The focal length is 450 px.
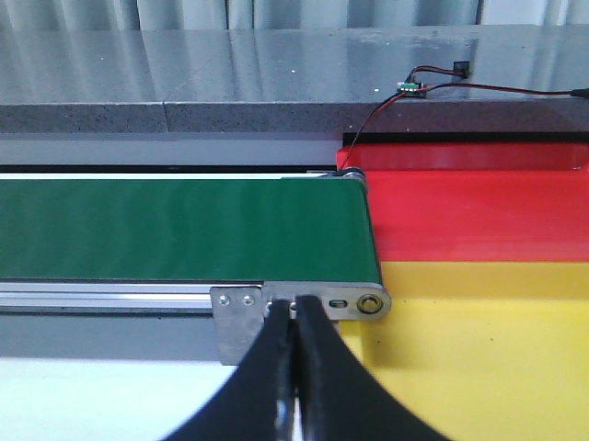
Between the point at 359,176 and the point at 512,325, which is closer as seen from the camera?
the point at 512,325

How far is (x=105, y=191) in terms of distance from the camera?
411mm

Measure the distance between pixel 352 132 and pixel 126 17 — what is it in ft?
2.41

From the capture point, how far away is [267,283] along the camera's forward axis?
0.29 m

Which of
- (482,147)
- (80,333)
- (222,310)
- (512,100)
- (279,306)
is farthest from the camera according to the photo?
(482,147)

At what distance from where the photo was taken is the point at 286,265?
30.3 cm

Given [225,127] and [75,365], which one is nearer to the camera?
[75,365]

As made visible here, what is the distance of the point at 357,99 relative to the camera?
0.53 meters

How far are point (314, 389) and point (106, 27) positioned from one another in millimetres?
1147

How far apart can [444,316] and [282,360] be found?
0.29 meters

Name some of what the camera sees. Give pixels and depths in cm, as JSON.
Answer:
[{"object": "red tray", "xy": [479, 216], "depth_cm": 46.8}, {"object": "belt", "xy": [183, 226], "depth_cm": 35.4}, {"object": "yellow tray", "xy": [479, 348], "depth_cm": 31.7}]

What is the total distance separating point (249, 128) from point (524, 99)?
0.31 metres

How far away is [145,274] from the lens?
30.4 cm

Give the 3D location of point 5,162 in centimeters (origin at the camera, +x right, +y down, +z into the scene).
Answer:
(-41.9, -7.0, 65.2)

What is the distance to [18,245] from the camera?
343mm

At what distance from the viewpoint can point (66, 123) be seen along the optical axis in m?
0.58

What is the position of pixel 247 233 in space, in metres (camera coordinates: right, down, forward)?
(-0.039, 0.017, 0.341)

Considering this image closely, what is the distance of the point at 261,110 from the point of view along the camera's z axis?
0.54 metres
